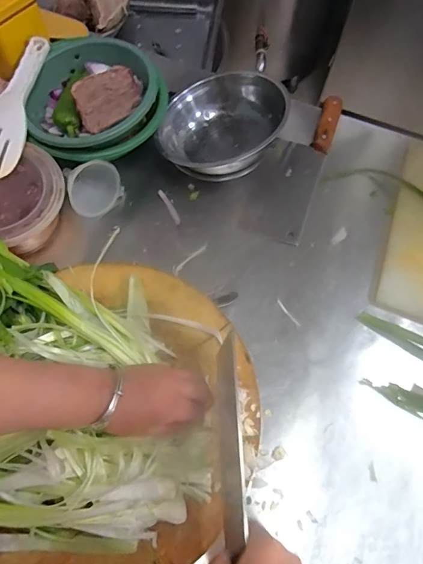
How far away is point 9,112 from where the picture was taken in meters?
0.584

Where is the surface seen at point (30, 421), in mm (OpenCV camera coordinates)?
(-153, 118, 353)

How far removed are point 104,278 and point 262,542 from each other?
0.349 metres

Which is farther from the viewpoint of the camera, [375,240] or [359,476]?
[375,240]

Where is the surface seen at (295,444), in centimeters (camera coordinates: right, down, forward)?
(10.5, 20.3, 52.0)

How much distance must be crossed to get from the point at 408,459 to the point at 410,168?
0.450 metres

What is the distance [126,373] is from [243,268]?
0.888 ft

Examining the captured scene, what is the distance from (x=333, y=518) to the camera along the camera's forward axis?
0.491m

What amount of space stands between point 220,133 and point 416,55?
1457mm

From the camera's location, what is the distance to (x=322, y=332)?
1.907ft

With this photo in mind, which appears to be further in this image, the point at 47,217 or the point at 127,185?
the point at 127,185

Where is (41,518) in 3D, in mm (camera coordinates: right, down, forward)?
(-154, 214, 378)

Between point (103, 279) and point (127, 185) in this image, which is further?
point (127, 185)

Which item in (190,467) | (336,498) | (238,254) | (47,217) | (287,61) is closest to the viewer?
(190,467)

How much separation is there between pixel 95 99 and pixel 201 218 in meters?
0.228

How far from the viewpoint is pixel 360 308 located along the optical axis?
23.28 inches

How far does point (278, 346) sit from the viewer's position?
0.573m

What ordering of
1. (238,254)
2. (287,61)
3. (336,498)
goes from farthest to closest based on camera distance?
(287,61), (238,254), (336,498)

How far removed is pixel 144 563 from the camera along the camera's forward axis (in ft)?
1.350

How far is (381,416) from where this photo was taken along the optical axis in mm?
541

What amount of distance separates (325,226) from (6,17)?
560 millimetres

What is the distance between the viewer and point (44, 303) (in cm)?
45.7

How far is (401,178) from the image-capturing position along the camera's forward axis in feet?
2.250
